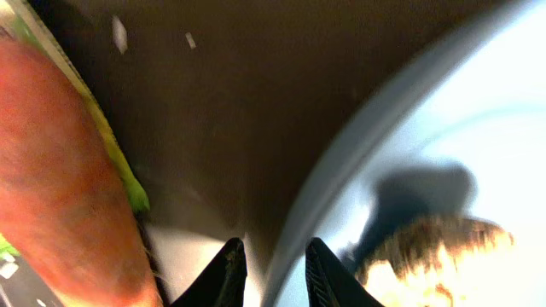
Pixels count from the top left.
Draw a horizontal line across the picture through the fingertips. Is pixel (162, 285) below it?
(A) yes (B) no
A
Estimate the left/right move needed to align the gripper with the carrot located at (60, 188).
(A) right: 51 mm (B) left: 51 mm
B
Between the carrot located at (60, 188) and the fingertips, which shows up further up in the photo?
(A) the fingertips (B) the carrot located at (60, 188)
B
